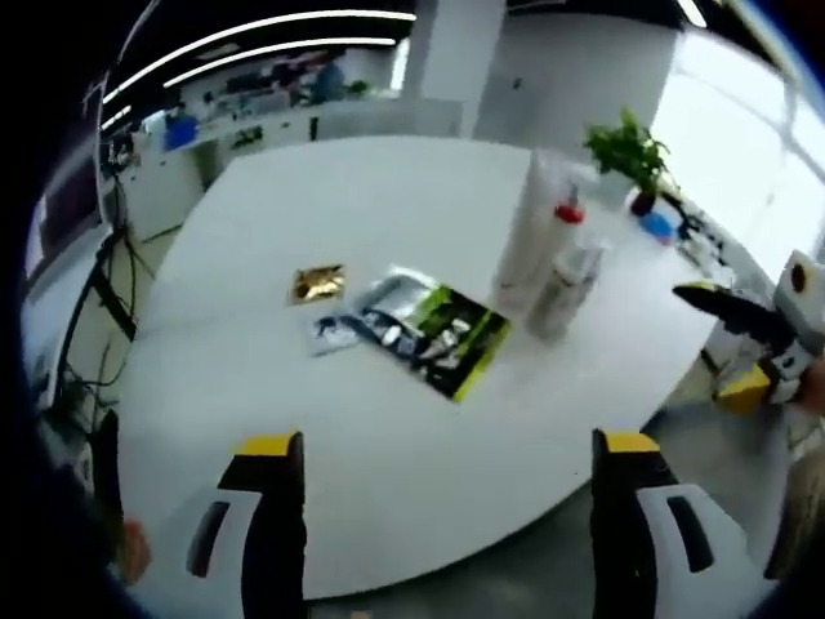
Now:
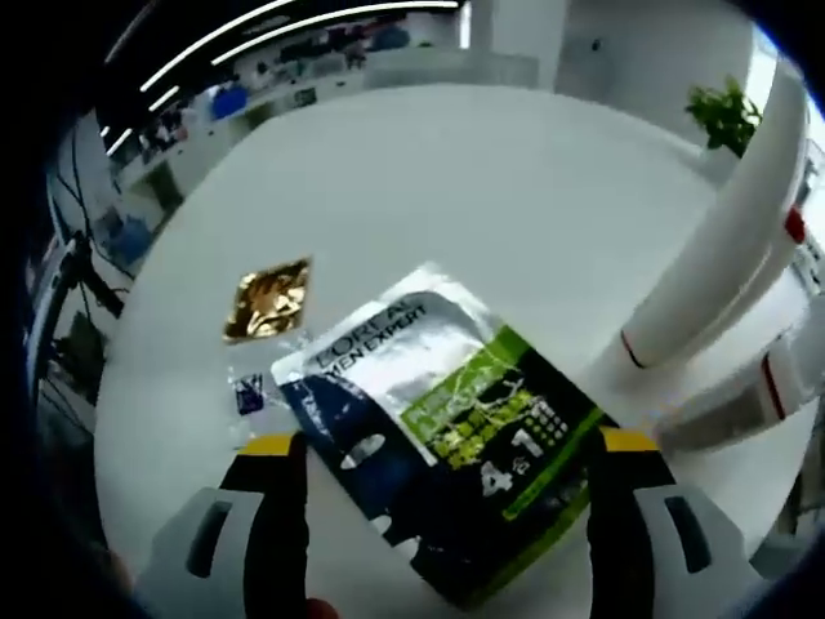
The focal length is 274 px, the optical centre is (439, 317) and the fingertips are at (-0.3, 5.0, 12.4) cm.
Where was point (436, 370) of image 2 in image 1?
[412, 302]
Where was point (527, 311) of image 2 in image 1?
[462, 281]
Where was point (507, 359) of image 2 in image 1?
[444, 296]
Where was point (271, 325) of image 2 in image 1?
[324, 295]
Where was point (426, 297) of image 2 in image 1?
[403, 276]
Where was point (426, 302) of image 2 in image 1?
[403, 278]
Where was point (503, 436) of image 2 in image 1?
[448, 323]
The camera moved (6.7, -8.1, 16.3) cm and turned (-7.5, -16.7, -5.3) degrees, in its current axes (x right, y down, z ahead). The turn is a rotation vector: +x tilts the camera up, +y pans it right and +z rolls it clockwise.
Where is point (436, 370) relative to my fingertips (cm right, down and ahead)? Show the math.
Same point in image 1: (412, 302)
Lens distortion: small
With the camera's turn undone = (412, 302) rotated by (7.5, 16.7, 5.3) degrees = (496, 266)
Shift in y = 266 − 370 = -104 px
Pixels from centre = 266 − 317 = -51 px
Depth = (focal length × move down − pixels from centre × move ahead) ÷ shift = (274 × (-8.1) − (-51) × 16.3) ÷ (-104) = (-2219.4 − (-831.3)) ÷ (-104) = -1388.1 ÷ (-104) = 13.3 cm
Right of the camera = (x − centre x) × depth ÷ focal length = (436 − 439) × 13.3 ÷ 274 = -0.1 cm
Down from the camera = (y − centre y) × depth ÷ focal length = (370 − 317) × 13.3 ÷ 274 = 2.6 cm
From the fingertips = (right, down, depth) − fingertips = (-0.1, 2.6, 13.3) − (-0.3, 5.0, 12.4) = (0.2, -2.4, 0.9) cm
Between the fingers? no
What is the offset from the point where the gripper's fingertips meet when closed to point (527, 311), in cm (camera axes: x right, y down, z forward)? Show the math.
Same point in image 1: (462, 281)
Lens distortion: small
With the camera's turn undone = (462, 281) rotated by (7.5, 16.7, 5.3) degrees = (554, 246)
Shift in y = 246 − 311 = -65 px
Pixels from centre = 246 − 317 = -71 px
Depth = (focal length × move down − pixels from centre × move ahead) ÷ shift = (274 × (-8.1) − (-71) × 16.3) ÷ (-65) = (-2219.4 − (-1157.3)) ÷ (-65) = -1062.1 ÷ (-65) = 16.3 cm
Right of the camera ≈ 5.5 cm
Down from the camera ≈ -0.4 cm
From the fingertips = (right, down, depth) − fingertips = (5.5, -0.4, 16.3) − (-0.3, 5.0, 12.4) = (5.8, -5.4, 3.9) cm
Between the fingers? no
